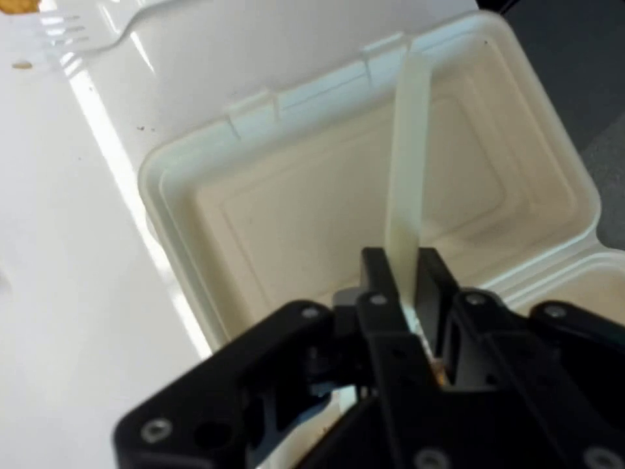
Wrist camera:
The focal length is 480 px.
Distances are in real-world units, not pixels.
Euclidean the point at <19, 28>–the point at <239, 245>:
17.8 cm.
the fork at <96, 27> to the point at <234, 354> dist:
25.5 cm.
depth to the point at <385, 393>:
8.5 cm.
camera depth of the point at <250, 134>:
27.3 cm.
true distance the point at <218, 306> to the point at <250, 134>:
9.8 cm.
deeper object, the point at <19, 28> vs the point at <234, 354>:
The point at <19, 28>.
the point at <172, 75> / the point at <385, 393> distance:
25.3 cm.
